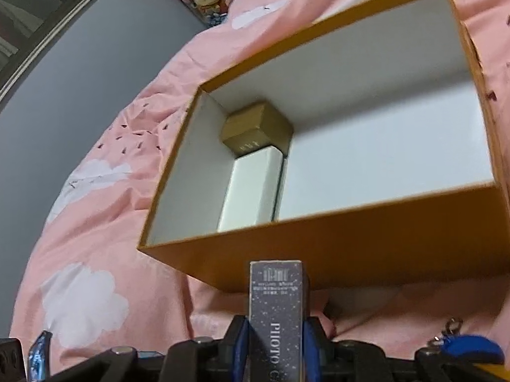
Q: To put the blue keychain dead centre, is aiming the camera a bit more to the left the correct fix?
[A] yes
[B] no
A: B
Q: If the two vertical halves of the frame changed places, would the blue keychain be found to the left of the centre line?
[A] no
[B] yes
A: B
